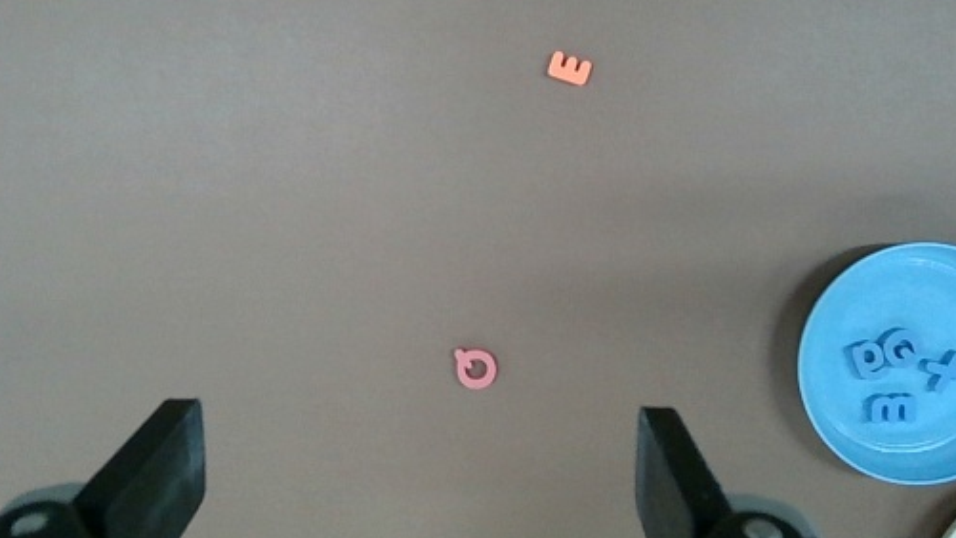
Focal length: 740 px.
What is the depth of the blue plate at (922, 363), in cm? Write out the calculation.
Physical size ≈ 19.9 cm
Edge pixels: (921, 243), (921, 483)
Size in pixels = 483 − 243 = 240 px
Distance = focal length × physical size ÷ size in pixels = 740 × 19.9 ÷ 240 = 61.4 cm
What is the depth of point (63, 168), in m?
0.615
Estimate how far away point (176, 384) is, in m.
0.623
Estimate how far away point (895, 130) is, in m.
0.609
